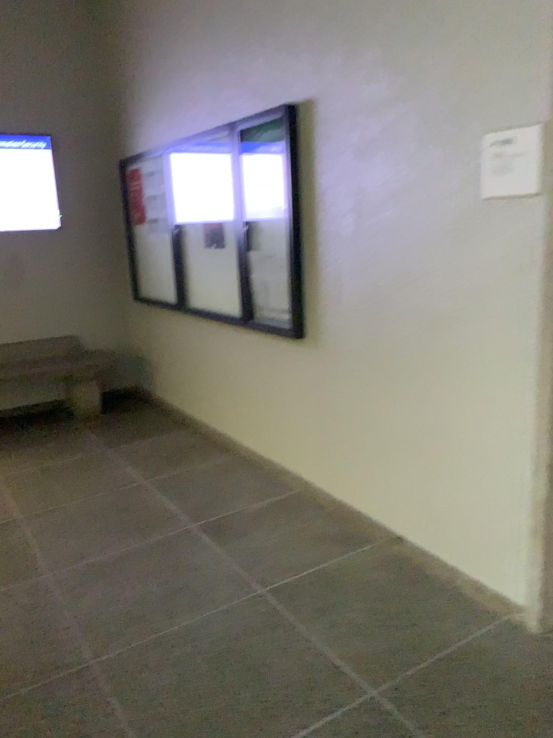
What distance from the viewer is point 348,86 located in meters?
2.58

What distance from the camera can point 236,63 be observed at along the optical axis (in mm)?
3320

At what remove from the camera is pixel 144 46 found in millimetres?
4383

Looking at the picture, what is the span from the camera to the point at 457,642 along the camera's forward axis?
83.0 inches

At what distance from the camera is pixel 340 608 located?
2.33m

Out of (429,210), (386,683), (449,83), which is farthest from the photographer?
(429,210)

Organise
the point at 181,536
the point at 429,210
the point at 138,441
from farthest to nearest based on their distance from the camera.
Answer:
the point at 138,441, the point at 181,536, the point at 429,210

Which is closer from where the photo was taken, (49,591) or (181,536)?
(49,591)

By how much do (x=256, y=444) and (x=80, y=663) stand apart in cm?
186

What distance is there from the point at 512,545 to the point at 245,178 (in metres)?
2.28

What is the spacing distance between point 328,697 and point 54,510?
1929mm

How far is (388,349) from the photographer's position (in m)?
2.62

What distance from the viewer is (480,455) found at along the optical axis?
7.45 ft

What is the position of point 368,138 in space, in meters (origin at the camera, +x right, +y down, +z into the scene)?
(0.39, -0.92, 2.52)

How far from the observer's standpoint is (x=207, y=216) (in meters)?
3.87

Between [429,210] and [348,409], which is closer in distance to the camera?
[429,210]

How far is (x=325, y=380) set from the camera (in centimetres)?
308

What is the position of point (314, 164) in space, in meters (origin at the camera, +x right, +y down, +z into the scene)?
(0.18, -0.92, 2.87)

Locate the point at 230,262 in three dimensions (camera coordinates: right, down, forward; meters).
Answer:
(-0.27, -0.60, 3.72)

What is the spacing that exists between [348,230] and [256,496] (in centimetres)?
151

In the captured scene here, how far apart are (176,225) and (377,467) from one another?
7.82 feet

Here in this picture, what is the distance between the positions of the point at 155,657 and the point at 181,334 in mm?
2745

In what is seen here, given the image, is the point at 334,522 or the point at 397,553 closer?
the point at 397,553
